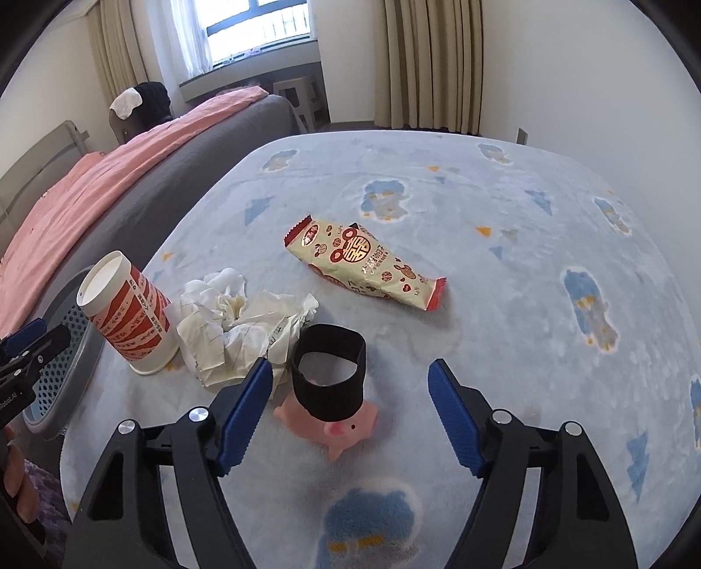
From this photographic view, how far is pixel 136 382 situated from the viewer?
6.29 inches

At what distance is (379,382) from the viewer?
152 millimetres

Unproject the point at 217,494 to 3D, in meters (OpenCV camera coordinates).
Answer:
(-0.031, 0.046, 0.043)

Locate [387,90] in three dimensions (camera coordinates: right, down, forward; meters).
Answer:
(0.233, -1.295, 1.346)

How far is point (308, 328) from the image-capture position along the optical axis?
0.499 ft

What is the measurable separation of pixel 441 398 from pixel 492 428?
0.03 metres

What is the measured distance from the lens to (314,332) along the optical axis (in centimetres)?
15.7

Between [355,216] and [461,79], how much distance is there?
166.7 cm

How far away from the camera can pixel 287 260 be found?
226 mm

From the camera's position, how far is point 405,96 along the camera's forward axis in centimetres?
136.1

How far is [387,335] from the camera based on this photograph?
6.75 inches

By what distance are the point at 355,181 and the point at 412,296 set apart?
0.20 meters

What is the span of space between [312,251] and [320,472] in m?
0.15

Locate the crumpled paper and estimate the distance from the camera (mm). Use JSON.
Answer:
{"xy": [237, 324], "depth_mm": 135}

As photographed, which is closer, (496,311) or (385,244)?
(496,311)

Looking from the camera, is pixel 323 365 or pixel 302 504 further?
pixel 323 365

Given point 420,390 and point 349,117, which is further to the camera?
point 349,117

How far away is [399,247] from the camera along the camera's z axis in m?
0.22
